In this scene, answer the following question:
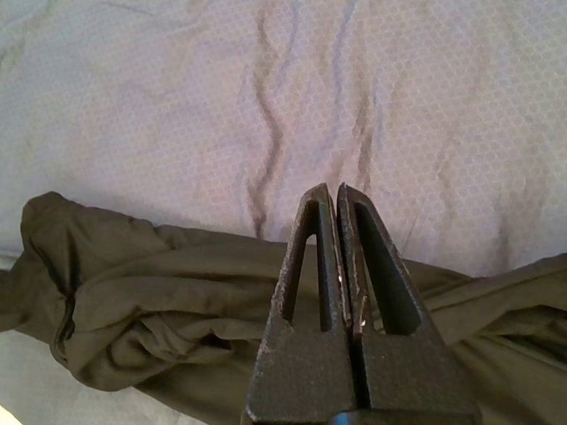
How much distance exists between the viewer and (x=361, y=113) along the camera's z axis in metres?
0.344

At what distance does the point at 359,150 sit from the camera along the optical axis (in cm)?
34.1

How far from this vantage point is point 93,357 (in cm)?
33.9

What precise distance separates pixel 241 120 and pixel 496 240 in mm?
227

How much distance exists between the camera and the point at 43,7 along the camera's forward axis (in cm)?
47.4

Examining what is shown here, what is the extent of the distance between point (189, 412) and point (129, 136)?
25.3 cm

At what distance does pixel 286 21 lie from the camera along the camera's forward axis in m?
0.383

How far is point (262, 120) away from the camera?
0.375 meters

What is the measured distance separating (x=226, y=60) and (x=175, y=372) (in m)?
0.275

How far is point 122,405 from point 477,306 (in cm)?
30.7

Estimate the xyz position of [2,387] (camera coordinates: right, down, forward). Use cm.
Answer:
(-28.1, 17.5, 44.1)

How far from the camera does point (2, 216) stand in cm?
45.3

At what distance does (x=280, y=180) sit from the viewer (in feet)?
1.185

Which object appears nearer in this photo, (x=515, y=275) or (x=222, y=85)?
(x=515, y=275)

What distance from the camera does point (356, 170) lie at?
33.9 cm

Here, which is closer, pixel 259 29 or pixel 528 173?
pixel 528 173

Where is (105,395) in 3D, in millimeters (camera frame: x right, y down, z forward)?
(-159, 164, 394)

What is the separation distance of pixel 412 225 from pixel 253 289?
12.8 centimetres

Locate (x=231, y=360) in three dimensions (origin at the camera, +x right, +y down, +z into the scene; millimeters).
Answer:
(-40, 112, 331)

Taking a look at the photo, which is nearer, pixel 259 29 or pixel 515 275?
pixel 515 275
